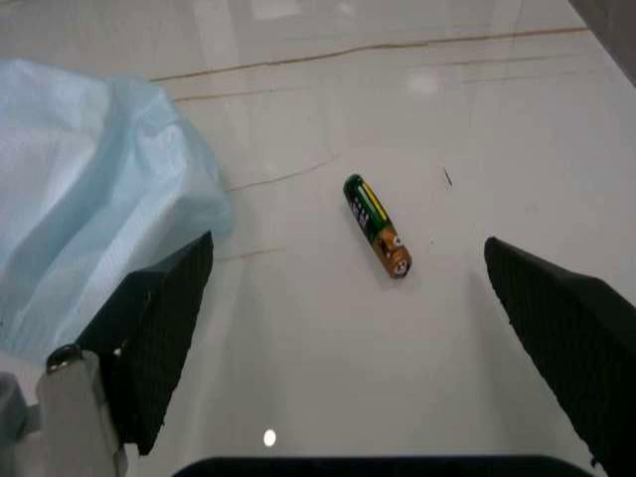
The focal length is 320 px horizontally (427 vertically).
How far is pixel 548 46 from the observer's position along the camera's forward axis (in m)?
0.22

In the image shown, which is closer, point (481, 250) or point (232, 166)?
point (481, 250)

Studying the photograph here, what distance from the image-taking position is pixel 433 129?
17.7 cm

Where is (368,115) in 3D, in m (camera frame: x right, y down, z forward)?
(0.031, -0.055, 0.190)

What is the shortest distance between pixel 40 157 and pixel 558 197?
20.3cm

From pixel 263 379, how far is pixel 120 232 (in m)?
0.06

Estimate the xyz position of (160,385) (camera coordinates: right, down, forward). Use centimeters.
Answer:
(-3.9, 2.8, 8.1)

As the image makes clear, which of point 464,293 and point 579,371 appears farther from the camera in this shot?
point 464,293

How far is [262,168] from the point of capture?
0.563 ft

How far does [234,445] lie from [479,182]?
0.13 m

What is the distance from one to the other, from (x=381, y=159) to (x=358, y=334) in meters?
0.08

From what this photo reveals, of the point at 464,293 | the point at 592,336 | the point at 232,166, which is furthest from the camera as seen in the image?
the point at 232,166

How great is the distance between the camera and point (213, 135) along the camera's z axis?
0.19 metres

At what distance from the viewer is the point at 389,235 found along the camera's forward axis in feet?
0.42

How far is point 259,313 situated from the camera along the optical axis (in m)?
0.12

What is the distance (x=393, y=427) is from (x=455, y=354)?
0.03 metres

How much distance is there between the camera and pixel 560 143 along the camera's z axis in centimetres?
16.1

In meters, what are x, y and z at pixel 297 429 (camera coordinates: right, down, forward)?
(-0.006, 0.044, 0.099)

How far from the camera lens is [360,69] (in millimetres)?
223

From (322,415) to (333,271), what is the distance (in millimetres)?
44

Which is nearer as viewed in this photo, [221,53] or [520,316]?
[520,316]

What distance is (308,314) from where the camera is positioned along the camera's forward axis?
0.395ft

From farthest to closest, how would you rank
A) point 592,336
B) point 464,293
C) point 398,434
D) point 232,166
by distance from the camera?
point 232,166 > point 464,293 > point 398,434 > point 592,336
